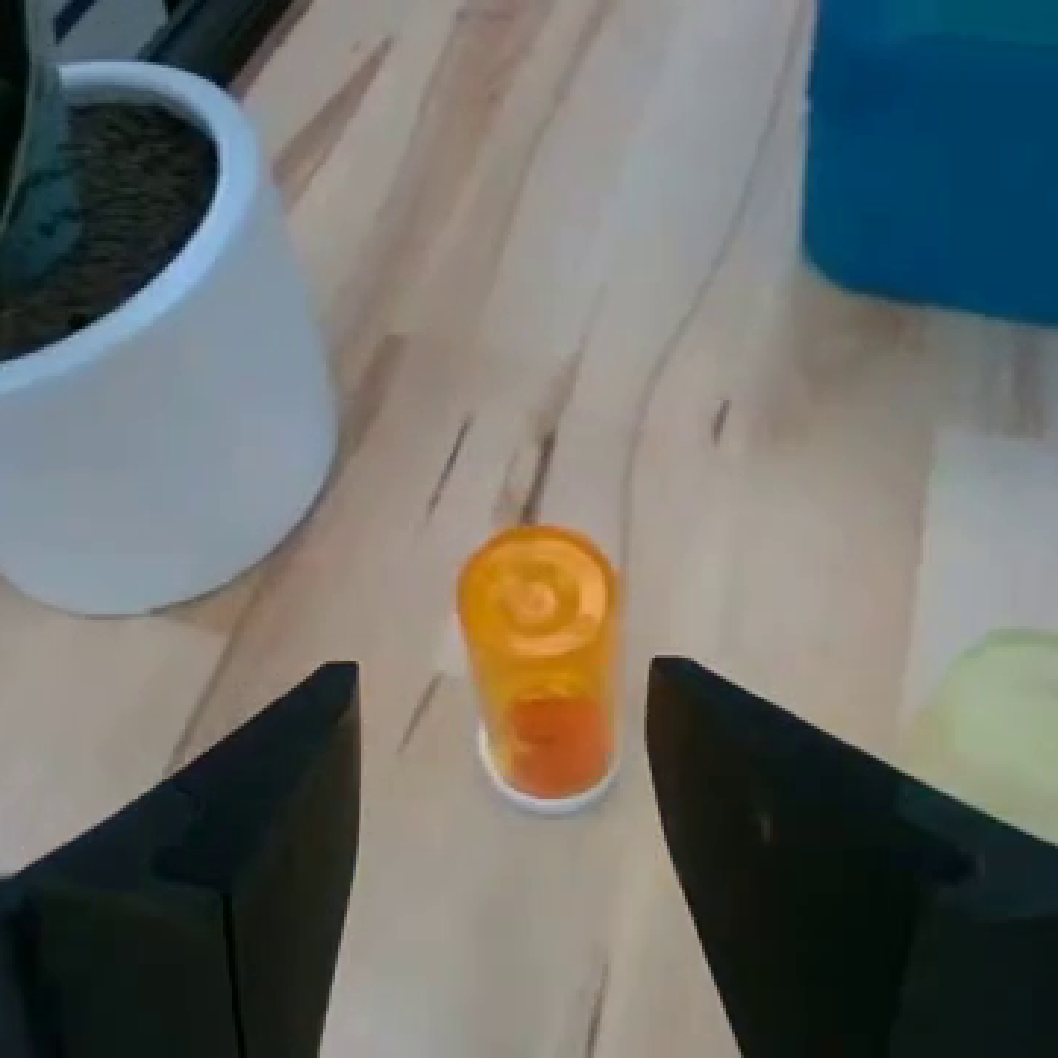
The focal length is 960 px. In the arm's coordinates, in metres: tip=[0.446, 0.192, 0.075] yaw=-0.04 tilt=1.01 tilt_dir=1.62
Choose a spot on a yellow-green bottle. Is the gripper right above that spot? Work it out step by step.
Yellow-green bottle: pixel (1033, 724)
Going straight down, the gripper lands at: (549, 897)
Offset right in the picture ~ 0.090 m
Offset up in the picture ~ 0.026 m
Picture right, in the arm's axes = (cos(yaw), sin(yaw)) = (cos(-0.04), sin(-0.04)) = (0.999, -0.040)
Picture up, in the arm's axes = (-sin(yaw), cos(yaw)) = (0.040, 0.999)
Move = offset right * picture right + offset up * picture up = 0.090 * (0.999, -0.040) + 0.026 * (0.040, 0.999) = (0.091, 0.022) m
New position = tip + move = (0.446, 0.192) + (0.091, 0.022) = (0.537, 0.214) m
Distance to move = sqrt(0.091**2 + 0.022**2) = 0.094 m
Lined up (within 0.02 m)? 0.094 >= 0.02, so no
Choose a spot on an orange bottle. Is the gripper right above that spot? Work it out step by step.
Orange bottle: pixel (542, 662)
Going straight down, the gripper lands at: (549, 897)
Offset right in the picture ~ 0.003 m
Offset up in the picture ~ 0.016 m
Picture right, in the arm's axes = (cos(yaw), sin(yaw)) = (cos(-0.04), sin(-0.04)) = (0.999, -0.040)
Picture up, in the arm's axes = (-sin(yaw), cos(yaw)) = (0.040, 0.999)
Move = offset right * picture right + offset up * picture up = 0.003 * (0.999, -0.040) + 0.016 * (0.040, 0.999) = (0.004, 0.016) m
New position = tip + move = (0.446, 0.192) + (0.004, 0.016) = (0.450, 0.208) m
Distance to move = sqrt(0.004**2 + 0.016**2) = 0.016 m
Lined up (within 0.02 m)? 0.016 < 0.02, so yes
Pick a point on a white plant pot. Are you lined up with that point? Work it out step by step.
White plant pot: pixel (54, 371)
Going straight down, the gripper lands at: (549, 897)
Offset right in the picture ~ -0.070 m
Offset up in the picture ~ 0.062 m
Picture right, in the arm's axes = (cos(yaw), sin(yaw)) = (cos(-0.04), sin(-0.04)) = (0.999, -0.040)
Picture up, in the arm's axes = (-sin(yaw), cos(yaw)) = (0.040, 0.999)
Move = offset right * picture right + offset up * picture up = -0.070 * (0.999, -0.040) + 0.062 * (0.040, 0.999) = (-0.067, 0.065) m
New position = tip + move = (0.446, 0.192) + (-0.067, 0.065) = (0.379, 0.257) m
Distance to move = sqrt((-0.067)**2 + 0.065**2) = 0.093 m
Lined up (within 0.02 m)? 0.093 >= 0.02, so no
